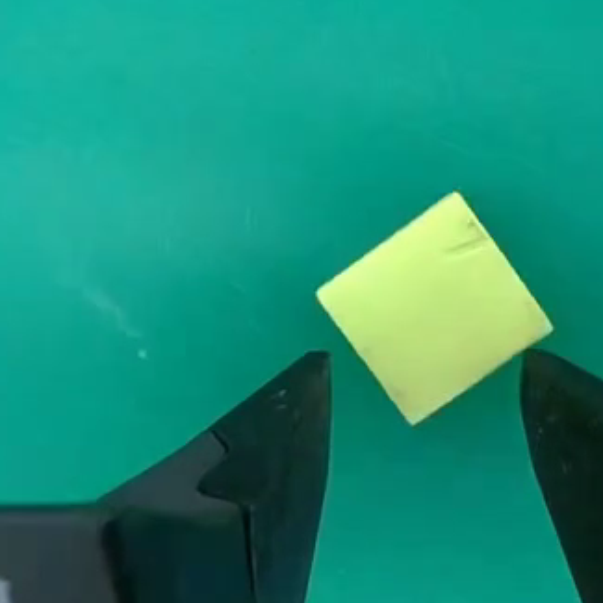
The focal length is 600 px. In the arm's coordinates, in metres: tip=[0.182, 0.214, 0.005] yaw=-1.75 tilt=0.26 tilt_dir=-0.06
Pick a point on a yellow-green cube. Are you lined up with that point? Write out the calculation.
Yellow-green cube: pixel (433, 305)
Spot straight below the gripper: (424, 385)
Offset right in the image: about 0.001 m
Offset up in the image: about 0.014 m
Image right, in the arm's axes = (cos(yaw), sin(yaw)) = (cos(-1.75), sin(-1.75)) = (-0.178, -0.984)
Image up, in the arm's axes = (-sin(yaw), cos(yaw)) = (0.984, -0.178)
Move = offset right * image right + offset up * image up = 0.001 * (-0.178, -0.984) + 0.014 * (0.984, -0.178) = (0.014, -0.003) m
Goal = tip + move = (0.182, 0.214) + (0.014, -0.003) = (0.196, 0.211) m
Length of the move = sqrt(0.014^2 + (-0.003)^2) = 0.014 m
Lined up (within 0.02 m)? 0.014 < 0.02, so yes
